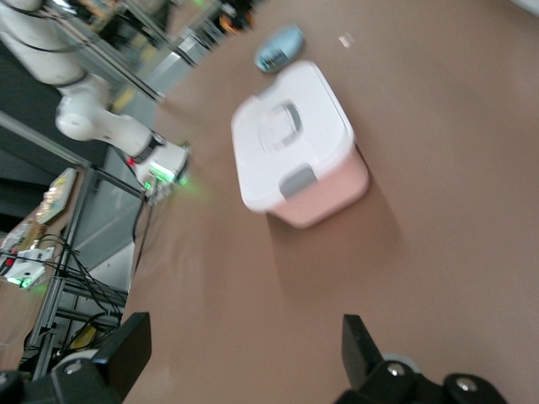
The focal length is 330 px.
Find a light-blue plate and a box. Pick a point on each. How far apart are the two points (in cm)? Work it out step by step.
Light-blue plate: at (278, 46), depth ≈ 109.9 cm
Box: at (295, 143), depth ≈ 59.6 cm
Difference across the image ≈ 42.3 cm
Depth difference = 109.9 - 59.6 = 50.3 cm
Total distance = sqrt(difference across the image^2 + depth difference^2) = sqrt(42.3^2 + 50.3^2) = 65.7 cm
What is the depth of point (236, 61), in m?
1.302
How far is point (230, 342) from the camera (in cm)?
66.5
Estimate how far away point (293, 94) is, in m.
0.673
